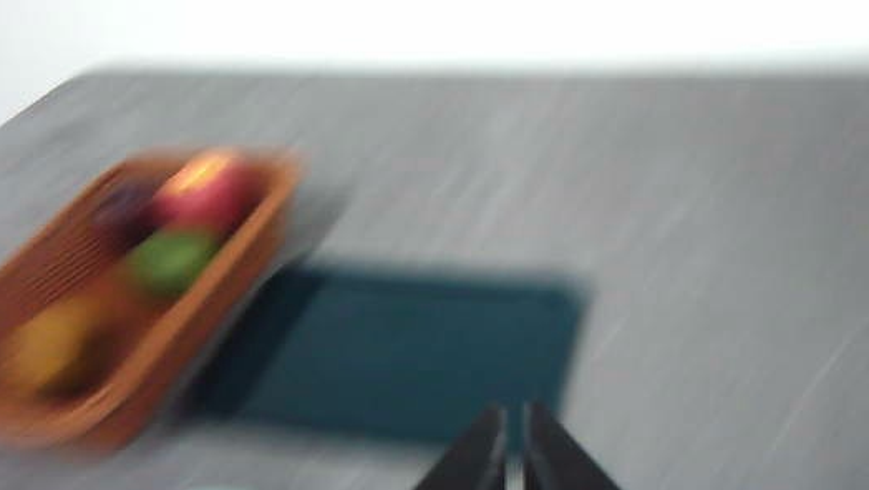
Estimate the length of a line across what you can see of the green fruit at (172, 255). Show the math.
Real size: about 6.1 cm
Opposite edges: (142, 287), (198, 230)
Apparent size = sqrt((198 - 142)^2 + (287 - 230)^2) = 80 px
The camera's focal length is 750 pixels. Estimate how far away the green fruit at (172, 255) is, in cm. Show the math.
Depth = focal length * real size / apparent size = 750 * 6.1 / 80 = 57.2 cm
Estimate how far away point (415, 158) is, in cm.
75.7
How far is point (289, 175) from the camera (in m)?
0.640
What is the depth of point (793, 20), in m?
0.771
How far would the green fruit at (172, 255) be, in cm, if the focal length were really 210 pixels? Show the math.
Depth = focal length * real size / apparent size = 210 * 6.1 / 80 = 16.0 cm
